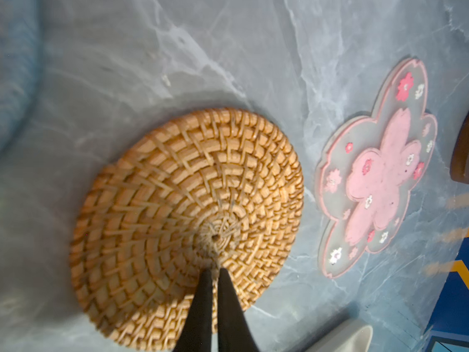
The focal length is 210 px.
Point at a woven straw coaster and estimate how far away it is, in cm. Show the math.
Position in the image: (196, 203)
Edge pixels: (73, 285), (300, 167)
Span in pixels = √((300 − 73)² + (285 − 167)²) = 256 px
True span ≈ 10.3 cm
Distance from the camera = focal length × true span / span in pixels = 210 × 10.3 / 256 = 8.4 cm
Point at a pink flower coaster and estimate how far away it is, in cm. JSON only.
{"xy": [377, 155], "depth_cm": 14.8}
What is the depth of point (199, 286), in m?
0.081
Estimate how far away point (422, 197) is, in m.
0.221
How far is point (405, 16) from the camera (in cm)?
12.4
